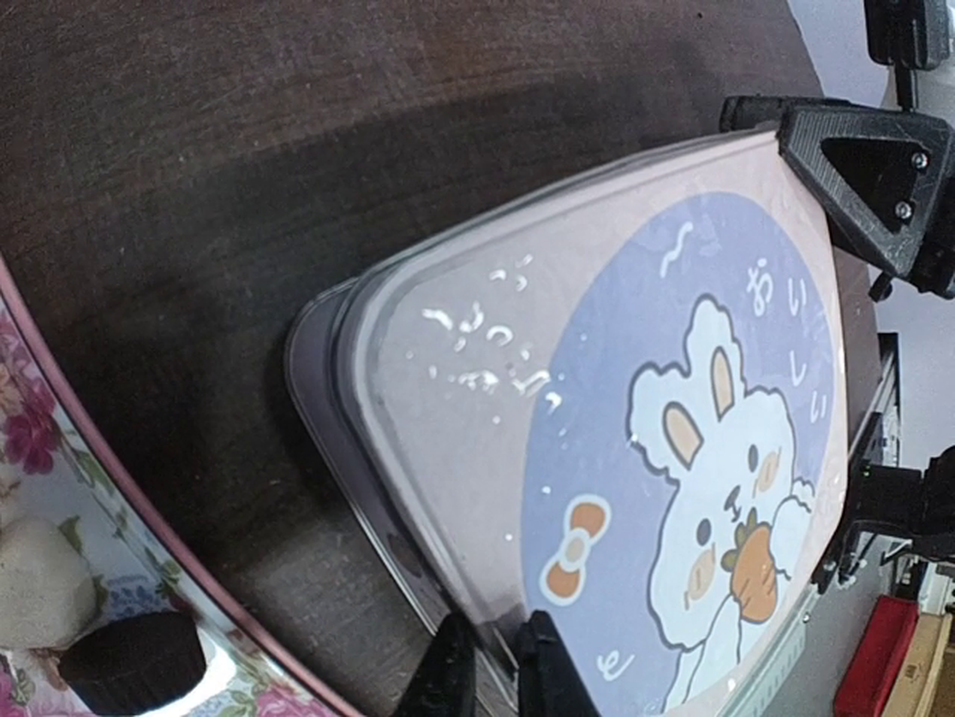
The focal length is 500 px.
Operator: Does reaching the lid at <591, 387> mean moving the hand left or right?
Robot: Right, I think.
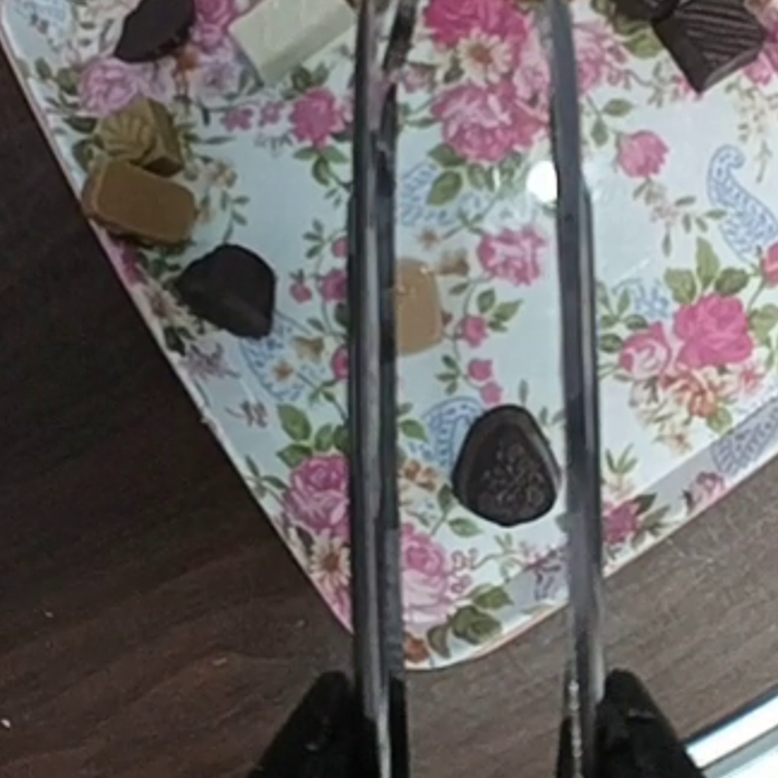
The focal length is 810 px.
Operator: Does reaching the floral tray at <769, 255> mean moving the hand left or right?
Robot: Right, I think.
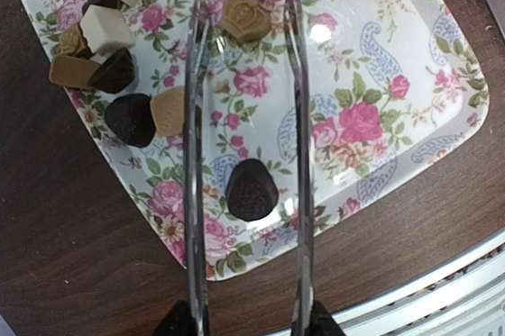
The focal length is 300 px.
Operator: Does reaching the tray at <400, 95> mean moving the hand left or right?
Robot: Right, I think.
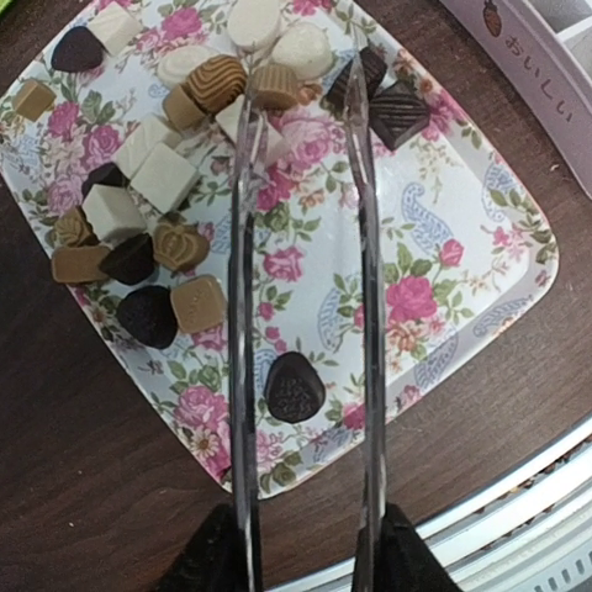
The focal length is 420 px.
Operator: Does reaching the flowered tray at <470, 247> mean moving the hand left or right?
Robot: Right, I think.
